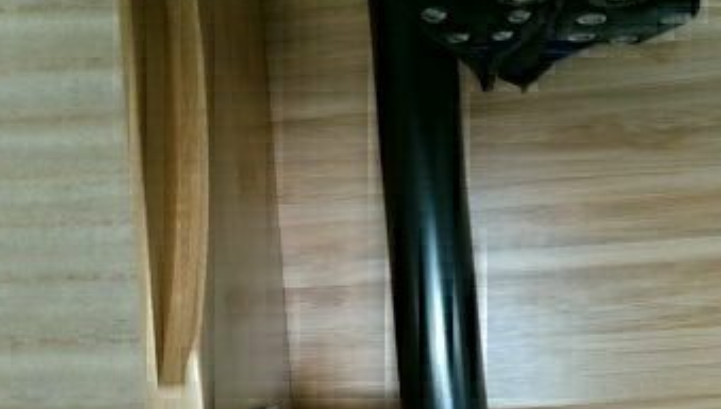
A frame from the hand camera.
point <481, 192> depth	22 centimetres
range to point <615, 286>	22 centimetres
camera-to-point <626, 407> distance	22 centimetres
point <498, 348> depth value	22 centimetres
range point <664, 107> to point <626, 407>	10 centimetres
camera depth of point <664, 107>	22 centimetres
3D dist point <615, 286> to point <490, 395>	6 centimetres
